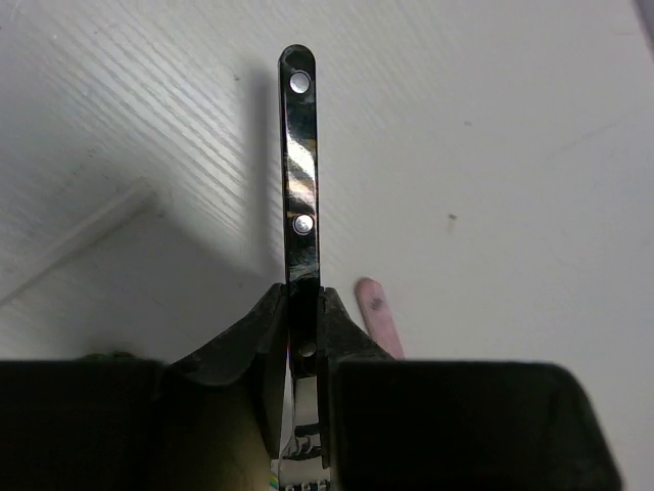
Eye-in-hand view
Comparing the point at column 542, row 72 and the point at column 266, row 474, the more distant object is the point at column 542, row 72.
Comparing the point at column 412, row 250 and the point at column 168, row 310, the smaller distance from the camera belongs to the point at column 168, row 310.
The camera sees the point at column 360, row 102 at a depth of 0.177 m.
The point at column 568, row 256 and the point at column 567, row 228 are 0.018 m apart.
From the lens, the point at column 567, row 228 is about 0.243 m away.
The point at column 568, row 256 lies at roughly 0.249 m from the camera.
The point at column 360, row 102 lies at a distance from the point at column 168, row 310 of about 0.121 m.
